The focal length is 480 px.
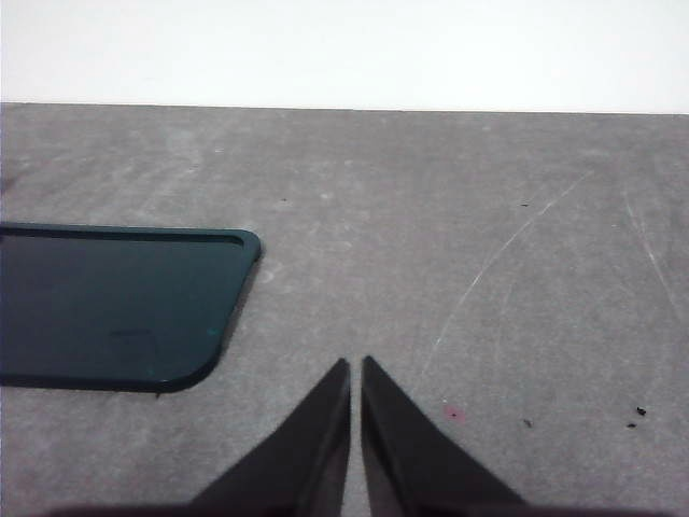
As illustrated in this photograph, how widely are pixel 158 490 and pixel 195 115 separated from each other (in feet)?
1.822

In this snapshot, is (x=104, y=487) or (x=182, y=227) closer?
(x=104, y=487)

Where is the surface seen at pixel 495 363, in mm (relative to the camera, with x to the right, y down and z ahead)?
(84, 62, 285)

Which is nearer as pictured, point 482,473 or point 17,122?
point 482,473

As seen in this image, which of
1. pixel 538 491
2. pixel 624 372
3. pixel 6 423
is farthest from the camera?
pixel 624 372

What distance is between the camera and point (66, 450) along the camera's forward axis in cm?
23.5

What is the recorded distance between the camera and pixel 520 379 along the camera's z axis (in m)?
0.275

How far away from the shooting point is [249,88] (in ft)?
2.243

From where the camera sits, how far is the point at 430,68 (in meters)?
0.657

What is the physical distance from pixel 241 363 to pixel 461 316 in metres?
0.143

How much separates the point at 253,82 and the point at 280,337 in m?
0.487

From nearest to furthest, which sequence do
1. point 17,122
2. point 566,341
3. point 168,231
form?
1. point 566,341
2. point 168,231
3. point 17,122

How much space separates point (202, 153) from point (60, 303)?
0.275 meters

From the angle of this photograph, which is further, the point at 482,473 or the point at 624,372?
the point at 624,372

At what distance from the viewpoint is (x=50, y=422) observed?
0.815 ft

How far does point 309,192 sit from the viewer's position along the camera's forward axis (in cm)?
47.4

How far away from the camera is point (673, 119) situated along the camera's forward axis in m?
0.670

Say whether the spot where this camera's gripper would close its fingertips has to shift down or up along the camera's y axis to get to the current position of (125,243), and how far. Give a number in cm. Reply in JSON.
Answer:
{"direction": "up", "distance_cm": 4.0}

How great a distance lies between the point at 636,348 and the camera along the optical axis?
0.296m

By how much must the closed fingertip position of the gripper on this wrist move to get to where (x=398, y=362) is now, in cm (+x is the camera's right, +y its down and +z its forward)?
(2.6, 3.2, 16.3)

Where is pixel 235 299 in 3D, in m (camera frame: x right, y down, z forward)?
(-0.079, 0.029, 0.323)

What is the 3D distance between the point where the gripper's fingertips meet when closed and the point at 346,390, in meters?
0.020

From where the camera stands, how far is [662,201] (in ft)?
1.510

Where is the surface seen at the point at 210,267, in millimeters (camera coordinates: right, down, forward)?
(-105, 8, 359)

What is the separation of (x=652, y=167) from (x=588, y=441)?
404mm

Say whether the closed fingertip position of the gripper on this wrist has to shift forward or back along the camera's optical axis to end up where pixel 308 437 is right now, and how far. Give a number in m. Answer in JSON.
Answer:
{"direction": "back", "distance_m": 0.040}

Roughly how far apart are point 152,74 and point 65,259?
0.408 meters
